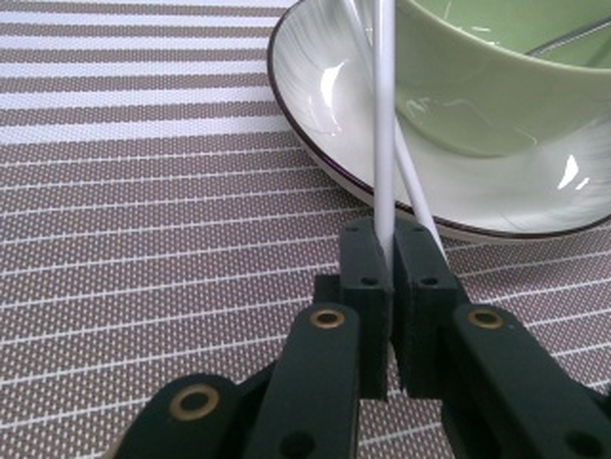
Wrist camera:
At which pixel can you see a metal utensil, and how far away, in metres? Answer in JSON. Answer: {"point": [590, 29], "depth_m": 0.169}
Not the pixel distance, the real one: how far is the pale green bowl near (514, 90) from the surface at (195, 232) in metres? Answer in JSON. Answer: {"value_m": 0.128}
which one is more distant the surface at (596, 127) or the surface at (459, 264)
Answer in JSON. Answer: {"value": "surface at (596, 127)"}
